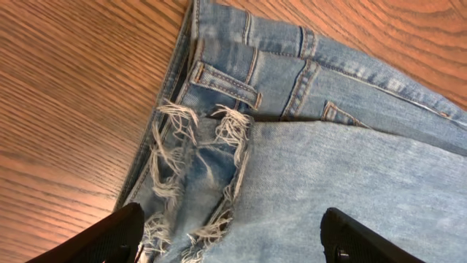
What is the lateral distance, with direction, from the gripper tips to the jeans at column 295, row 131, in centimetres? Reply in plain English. The lateral shift required before the jaws line up with the jeans at column 295, row 131 is 5.3 centimetres to the right.
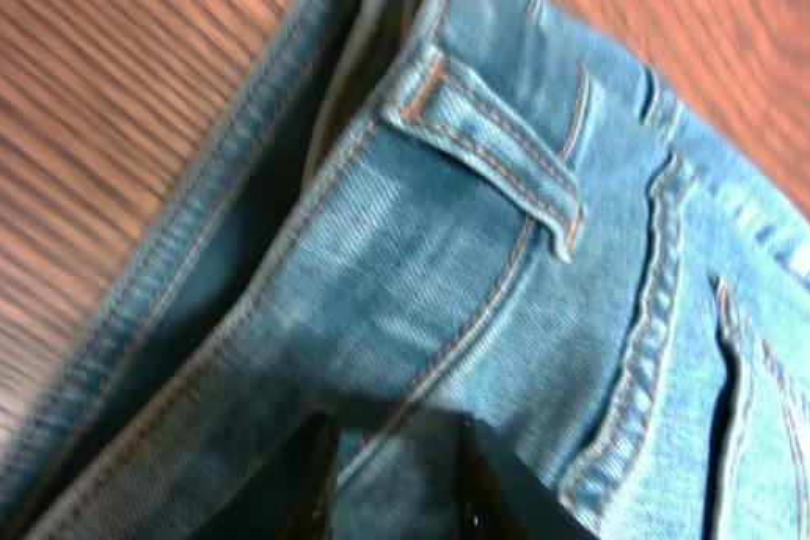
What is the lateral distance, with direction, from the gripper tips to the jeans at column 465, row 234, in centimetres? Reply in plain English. The lateral shift required before the jaws line up with the jeans at column 465, row 234 is 1.3 centimetres to the right.
